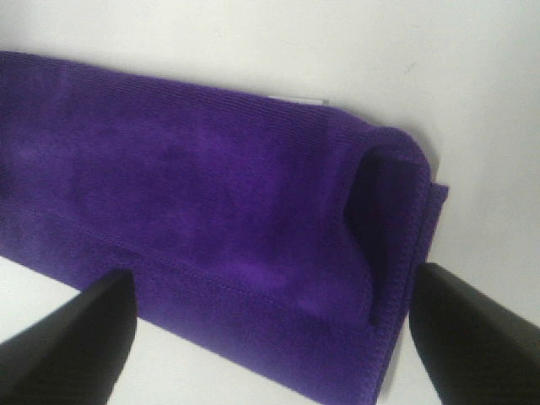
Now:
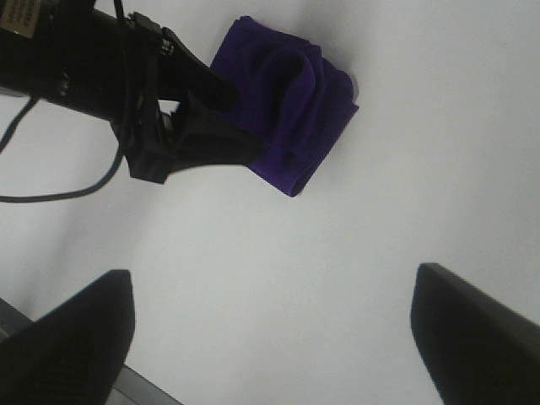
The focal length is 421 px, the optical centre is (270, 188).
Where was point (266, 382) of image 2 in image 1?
out of view
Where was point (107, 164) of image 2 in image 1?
out of view
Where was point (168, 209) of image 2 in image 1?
out of view
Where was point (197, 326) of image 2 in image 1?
out of view
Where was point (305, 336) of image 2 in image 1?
out of view
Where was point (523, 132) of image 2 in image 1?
[451, 237]
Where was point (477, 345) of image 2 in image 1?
on the gripper
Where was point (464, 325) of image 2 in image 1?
on the gripper
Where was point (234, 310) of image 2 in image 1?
out of view
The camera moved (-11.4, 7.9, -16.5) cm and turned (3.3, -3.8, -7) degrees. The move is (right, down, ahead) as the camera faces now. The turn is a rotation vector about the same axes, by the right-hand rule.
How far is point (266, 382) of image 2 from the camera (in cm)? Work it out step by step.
In image 1: out of view, so can't triangulate
Depth by eye ~ 40.5 cm
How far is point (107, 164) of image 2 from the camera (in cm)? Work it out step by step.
In image 1: out of view, so can't triangulate
Depth by eye ~ 49.7 cm
